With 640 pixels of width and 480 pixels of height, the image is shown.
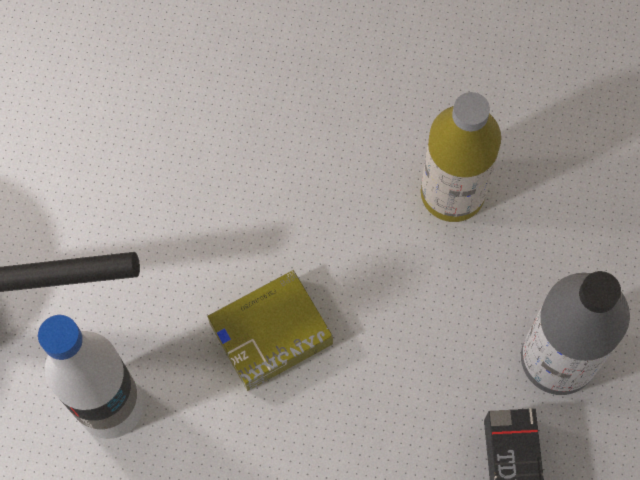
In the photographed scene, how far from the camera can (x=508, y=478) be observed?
107.5cm

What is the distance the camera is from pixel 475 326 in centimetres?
116.5

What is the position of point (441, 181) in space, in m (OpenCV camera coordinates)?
(0.109, -0.052, 1.125)

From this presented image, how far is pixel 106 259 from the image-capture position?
1064mm

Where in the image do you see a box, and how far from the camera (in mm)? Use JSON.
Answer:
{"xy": [270, 330], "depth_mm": 1137}

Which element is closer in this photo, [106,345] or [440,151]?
[106,345]

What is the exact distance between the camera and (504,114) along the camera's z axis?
4.073ft

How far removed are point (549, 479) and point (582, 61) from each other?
1.384ft

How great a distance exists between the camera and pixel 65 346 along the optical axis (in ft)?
3.027

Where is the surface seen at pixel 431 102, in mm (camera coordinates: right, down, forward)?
(111, -136, 1247)

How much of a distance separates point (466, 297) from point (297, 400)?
185 mm

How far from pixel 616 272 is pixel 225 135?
39.8 cm

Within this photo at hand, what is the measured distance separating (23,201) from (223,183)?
0.635 ft

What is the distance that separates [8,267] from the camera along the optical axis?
1082mm

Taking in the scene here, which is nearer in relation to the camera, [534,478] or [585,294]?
[585,294]

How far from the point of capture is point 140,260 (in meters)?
1.192

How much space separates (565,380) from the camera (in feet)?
3.583
